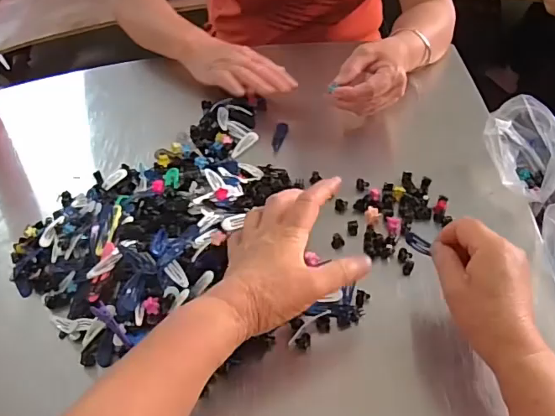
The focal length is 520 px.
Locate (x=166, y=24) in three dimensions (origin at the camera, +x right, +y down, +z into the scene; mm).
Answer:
(-154, -268, 695)

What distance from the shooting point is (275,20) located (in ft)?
2.75

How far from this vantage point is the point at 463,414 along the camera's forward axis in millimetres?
394

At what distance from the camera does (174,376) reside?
31.7 cm

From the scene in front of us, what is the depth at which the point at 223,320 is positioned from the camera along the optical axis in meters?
0.35

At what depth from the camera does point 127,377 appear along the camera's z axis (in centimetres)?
29.8

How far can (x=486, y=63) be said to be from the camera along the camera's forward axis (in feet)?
6.78

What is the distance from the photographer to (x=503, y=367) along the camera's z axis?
32.0 cm

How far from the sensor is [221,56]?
646 mm

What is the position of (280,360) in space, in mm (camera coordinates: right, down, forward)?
(3, 129, 424)

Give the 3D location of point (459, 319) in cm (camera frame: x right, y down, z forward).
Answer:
(13.3, 7.8, 35.5)

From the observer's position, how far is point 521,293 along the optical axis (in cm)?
34.4
